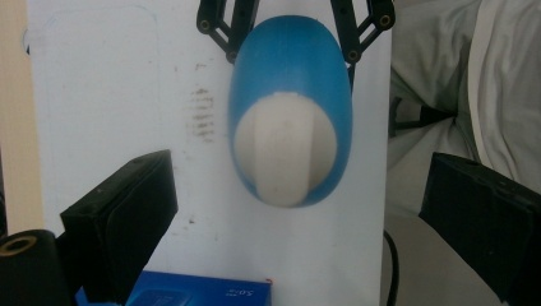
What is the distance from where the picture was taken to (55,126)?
410 mm

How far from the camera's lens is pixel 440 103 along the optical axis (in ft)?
1.562

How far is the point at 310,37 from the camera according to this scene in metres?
0.102

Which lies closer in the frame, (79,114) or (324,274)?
(324,274)

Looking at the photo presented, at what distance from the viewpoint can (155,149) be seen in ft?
1.271

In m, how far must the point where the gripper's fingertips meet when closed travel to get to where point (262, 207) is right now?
0.267

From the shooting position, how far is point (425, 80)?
0.449 meters

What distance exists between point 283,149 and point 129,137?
37.4cm

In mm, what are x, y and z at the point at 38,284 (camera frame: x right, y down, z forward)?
(-42, 24, 50)

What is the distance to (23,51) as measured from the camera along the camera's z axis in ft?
1.398

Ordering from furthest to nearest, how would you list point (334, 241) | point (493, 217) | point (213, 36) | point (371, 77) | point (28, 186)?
point (28, 186) > point (334, 241) > point (371, 77) > point (213, 36) > point (493, 217)

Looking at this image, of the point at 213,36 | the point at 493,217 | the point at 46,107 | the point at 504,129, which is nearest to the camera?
the point at 493,217

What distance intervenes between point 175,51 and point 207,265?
30.0 centimetres

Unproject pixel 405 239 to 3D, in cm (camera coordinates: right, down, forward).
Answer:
(48.1, 30.7, 97.4)

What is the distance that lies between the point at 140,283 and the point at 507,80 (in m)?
0.572

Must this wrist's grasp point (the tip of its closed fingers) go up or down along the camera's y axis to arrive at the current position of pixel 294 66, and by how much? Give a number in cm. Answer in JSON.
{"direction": "up", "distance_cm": 3.6}

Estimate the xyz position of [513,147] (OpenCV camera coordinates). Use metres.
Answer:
(0.339, -0.007, 0.380)

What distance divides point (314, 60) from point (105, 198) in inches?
3.04

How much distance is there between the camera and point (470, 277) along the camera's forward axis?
95.9 centimetres

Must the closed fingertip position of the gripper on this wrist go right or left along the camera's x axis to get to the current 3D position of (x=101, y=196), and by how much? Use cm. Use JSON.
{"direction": "left", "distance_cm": 5.2}

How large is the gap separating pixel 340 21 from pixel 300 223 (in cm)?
27.4

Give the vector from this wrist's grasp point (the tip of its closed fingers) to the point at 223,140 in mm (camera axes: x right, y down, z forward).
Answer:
(-71, -22, 258)

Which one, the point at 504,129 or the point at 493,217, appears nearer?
the point at 493,217

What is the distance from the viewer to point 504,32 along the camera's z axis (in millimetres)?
379

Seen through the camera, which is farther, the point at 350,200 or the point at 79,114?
the point at 79,114

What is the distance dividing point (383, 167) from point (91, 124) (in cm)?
41.0

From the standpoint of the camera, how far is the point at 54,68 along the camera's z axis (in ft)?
1.318
